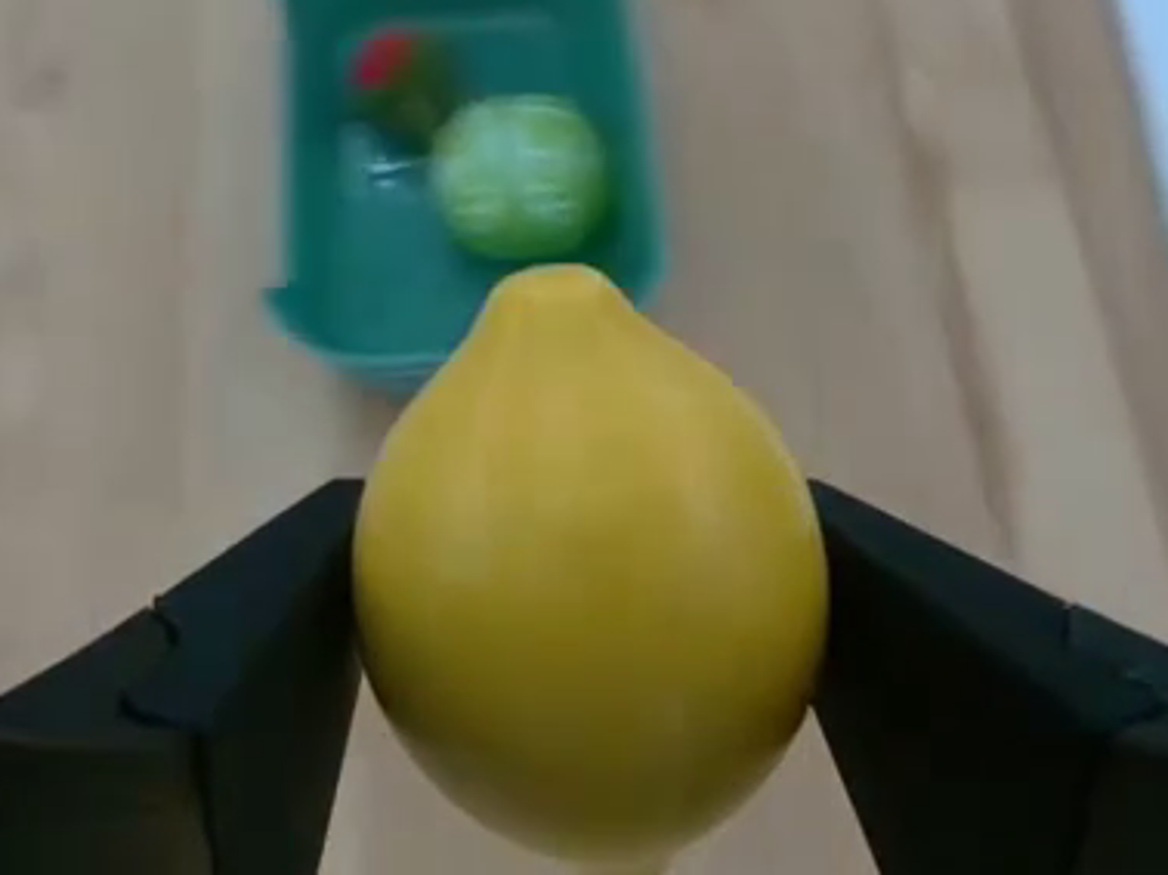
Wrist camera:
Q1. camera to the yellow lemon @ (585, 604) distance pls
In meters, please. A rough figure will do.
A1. Roughly 0.08 m.

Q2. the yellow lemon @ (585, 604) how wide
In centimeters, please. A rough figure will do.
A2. 5 cm wide.

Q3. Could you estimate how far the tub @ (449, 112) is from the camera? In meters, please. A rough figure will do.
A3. 0.32 m from the camera.

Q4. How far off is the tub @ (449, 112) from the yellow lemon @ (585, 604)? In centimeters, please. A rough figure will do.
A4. Somewhere around 26 cm.

